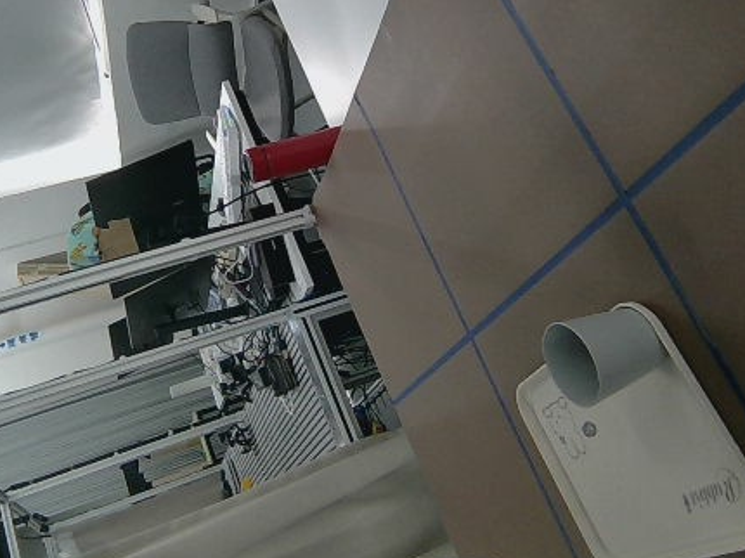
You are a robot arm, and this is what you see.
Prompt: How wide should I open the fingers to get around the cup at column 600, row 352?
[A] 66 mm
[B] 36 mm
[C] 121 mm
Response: A

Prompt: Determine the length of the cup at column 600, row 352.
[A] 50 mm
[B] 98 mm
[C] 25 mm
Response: B

